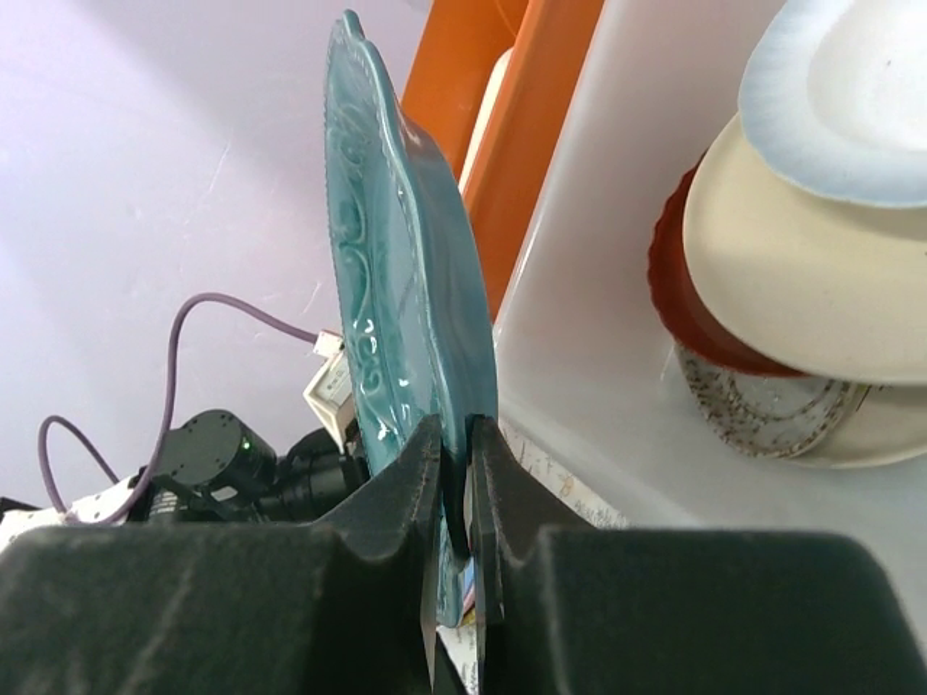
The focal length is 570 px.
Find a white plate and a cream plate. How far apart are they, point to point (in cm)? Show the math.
White plate: pixel (832, 102), depth ≈ 25.4 cm
Cream plate: pixel (887, 427), depth ≈ 26.0 cm
Difference across the image ≈ 15.1 cm
Depth difference = 26.0 - 25.4 = 0.6 cm
Distance = sqrt(difference across the image^2 + depth difference^2) = sqrt(15.1^2 + 0.6^2) = 15.1 cm
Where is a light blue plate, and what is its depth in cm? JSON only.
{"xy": [397, 358], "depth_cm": 20.4}
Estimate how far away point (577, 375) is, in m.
0.379
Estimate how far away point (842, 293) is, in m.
0.245
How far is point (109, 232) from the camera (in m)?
0.808
